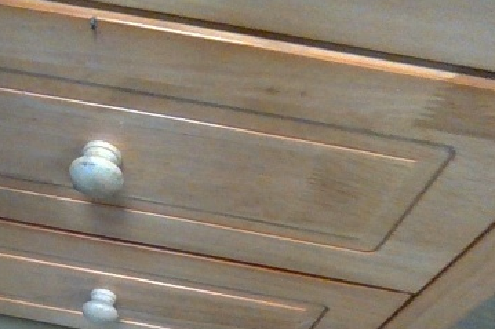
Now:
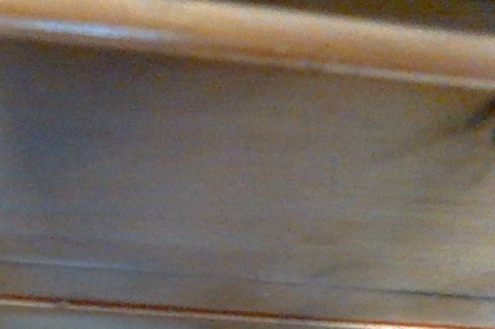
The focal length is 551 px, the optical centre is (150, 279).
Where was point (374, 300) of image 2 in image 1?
[103, 91]
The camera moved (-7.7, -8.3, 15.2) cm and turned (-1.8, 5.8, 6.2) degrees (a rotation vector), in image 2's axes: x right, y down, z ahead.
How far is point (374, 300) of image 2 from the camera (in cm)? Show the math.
Match in image 1: (103, 91)
Lens distortion: small
Corrected for the turn = (103, 91) rotated by (1.8, -5.8, -6.2) degrees = (24, 78)
Shift in x = 24 − 374 = -350 px
Pixels from centre = 24 − 150 = -126 px
Depth = (focal length × move right − pixels from centre × move ahead) / shift = (551 × (-7.7) − (-126) × 15.2) / (-350) = (-4242.7 − (-1915.2)) / (-350) = -2327.5 / (-350) = 6.7 cm
